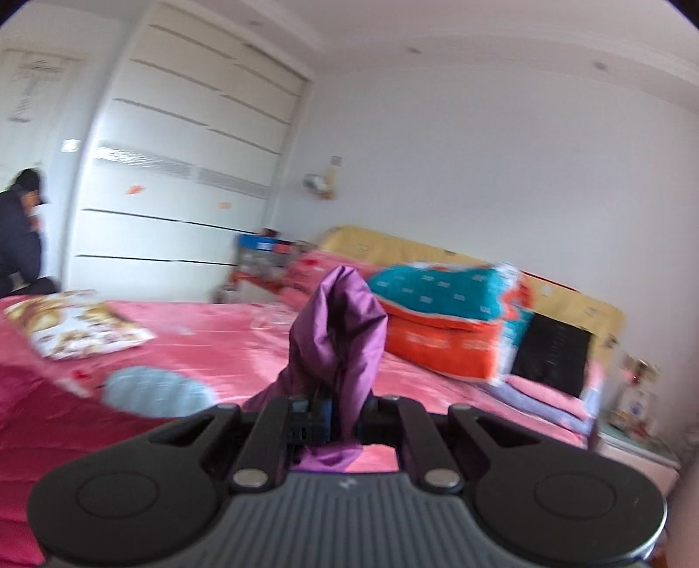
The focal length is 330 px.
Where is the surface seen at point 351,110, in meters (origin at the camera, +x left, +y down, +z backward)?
(-0.027, -1.487, -2.161)

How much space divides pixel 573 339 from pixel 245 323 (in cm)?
139.5

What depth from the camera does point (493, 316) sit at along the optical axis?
107.4cm

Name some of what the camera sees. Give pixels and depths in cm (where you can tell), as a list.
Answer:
- purple jacket [339,336]
- person [19,236]
- patterned pillow [74,327]: 55.5 cm

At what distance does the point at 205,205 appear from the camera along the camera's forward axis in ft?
7.08

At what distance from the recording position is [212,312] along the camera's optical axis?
1319 millimetres

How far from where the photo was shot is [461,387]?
1.21 metres

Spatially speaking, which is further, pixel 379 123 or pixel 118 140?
pixel 379 123

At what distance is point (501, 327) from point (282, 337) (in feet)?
2.81

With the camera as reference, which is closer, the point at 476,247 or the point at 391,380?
the point at 391,380

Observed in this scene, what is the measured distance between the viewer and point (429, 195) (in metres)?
1.83

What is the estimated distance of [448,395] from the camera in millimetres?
1095

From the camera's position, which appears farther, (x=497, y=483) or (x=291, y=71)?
(x=291, y=71)

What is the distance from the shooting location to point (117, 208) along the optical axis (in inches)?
64.43

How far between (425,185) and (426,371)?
3.798 feet

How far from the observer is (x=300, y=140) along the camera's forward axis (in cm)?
243.5

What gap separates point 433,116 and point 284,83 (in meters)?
1.35

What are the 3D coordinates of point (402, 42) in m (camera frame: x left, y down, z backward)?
(-0.387, -1.857, -1.705)
